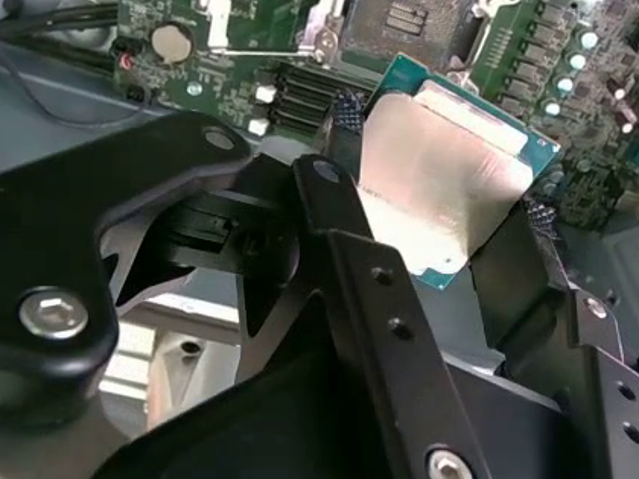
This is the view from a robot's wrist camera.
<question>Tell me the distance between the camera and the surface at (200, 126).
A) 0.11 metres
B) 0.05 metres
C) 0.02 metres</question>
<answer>A) 0.11 metres</answer>
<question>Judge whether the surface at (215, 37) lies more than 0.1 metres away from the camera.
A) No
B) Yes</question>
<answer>B) Yes</answer>
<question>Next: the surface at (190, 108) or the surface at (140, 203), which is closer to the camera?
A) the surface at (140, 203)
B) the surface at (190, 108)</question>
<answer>A) the surface at (140, 203)</answer>
